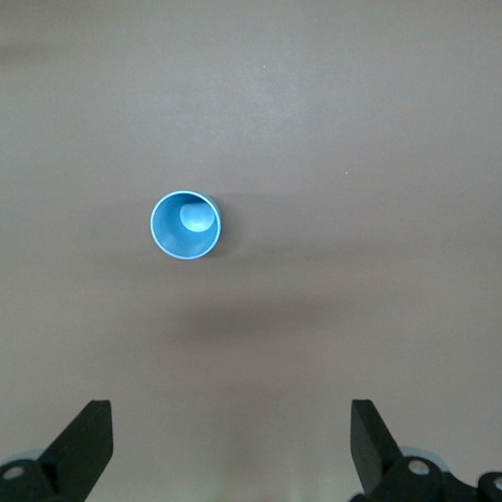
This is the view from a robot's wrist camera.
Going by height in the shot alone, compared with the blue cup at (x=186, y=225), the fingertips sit lower.
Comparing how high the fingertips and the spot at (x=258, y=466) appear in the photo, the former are higher.
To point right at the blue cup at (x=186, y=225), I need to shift 88 mm to the left and 69 mm up.
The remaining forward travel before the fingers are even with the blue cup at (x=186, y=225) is 397 mm.
